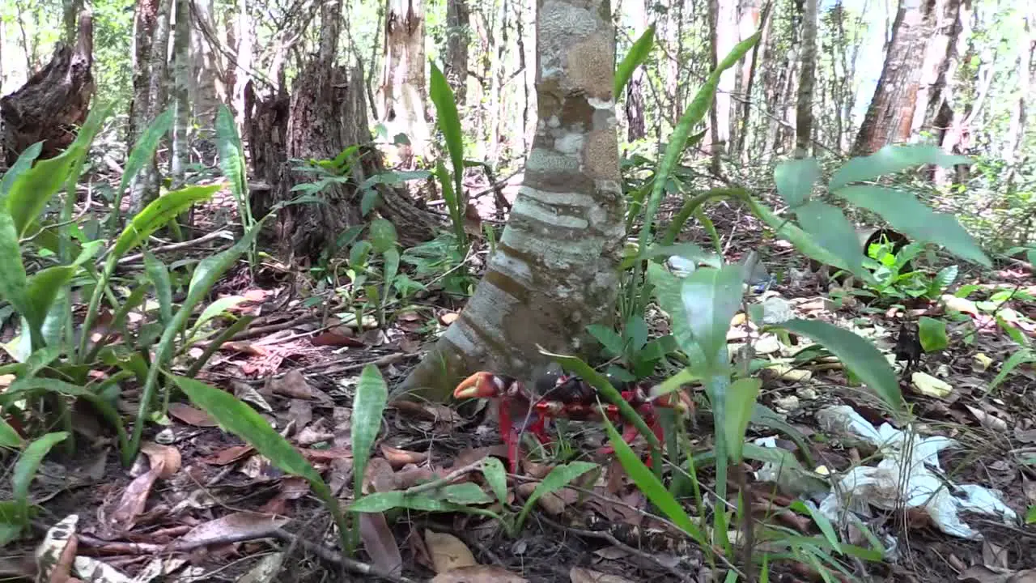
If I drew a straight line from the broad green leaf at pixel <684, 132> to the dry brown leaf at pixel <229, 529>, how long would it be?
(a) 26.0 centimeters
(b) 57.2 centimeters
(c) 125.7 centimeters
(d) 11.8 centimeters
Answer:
b
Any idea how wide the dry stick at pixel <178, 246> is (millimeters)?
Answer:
10 millimeters
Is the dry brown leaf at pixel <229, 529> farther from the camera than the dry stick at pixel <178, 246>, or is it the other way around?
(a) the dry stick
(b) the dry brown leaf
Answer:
a
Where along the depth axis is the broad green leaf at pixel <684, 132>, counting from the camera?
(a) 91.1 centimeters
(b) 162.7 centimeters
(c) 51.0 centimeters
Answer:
a
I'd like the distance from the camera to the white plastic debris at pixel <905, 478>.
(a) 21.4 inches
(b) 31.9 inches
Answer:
b
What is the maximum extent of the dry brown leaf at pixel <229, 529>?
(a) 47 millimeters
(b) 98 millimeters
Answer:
b
